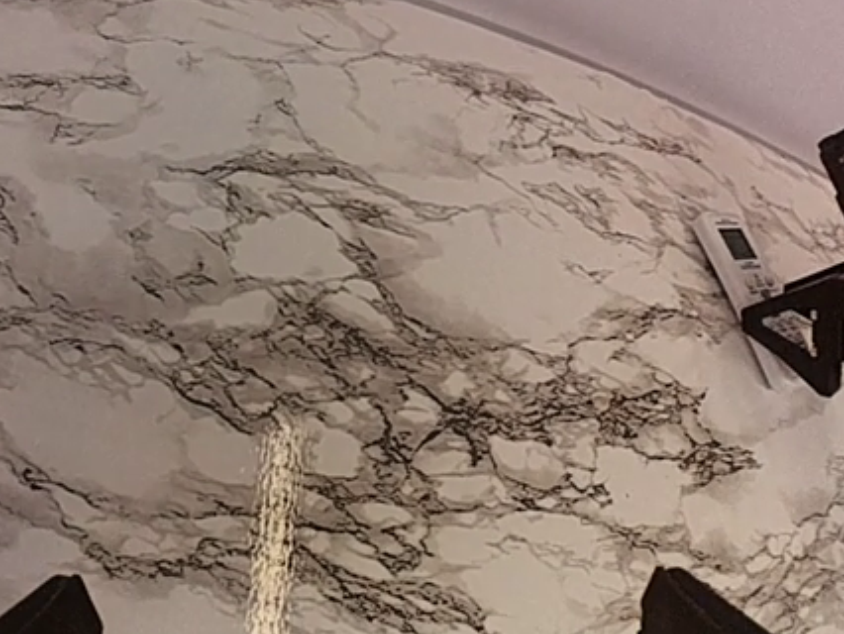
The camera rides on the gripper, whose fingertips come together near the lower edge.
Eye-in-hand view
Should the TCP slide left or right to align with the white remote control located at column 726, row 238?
right
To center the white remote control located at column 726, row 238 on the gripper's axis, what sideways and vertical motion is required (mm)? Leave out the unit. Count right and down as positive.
(241, 55)
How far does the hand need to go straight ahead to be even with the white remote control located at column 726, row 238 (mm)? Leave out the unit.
314
